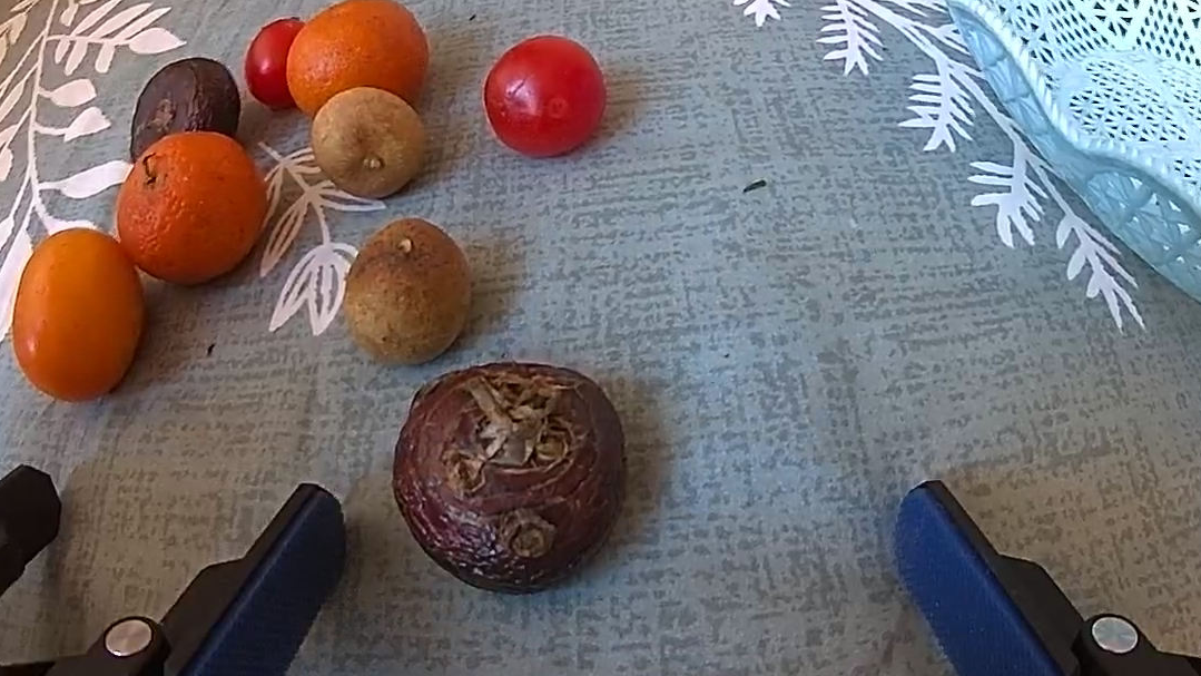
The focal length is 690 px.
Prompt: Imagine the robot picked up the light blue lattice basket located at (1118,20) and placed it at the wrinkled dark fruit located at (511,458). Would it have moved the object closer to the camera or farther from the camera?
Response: closer

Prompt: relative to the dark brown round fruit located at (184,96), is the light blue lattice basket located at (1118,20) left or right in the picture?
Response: right

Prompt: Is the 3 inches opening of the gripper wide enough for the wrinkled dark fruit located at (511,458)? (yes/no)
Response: yes

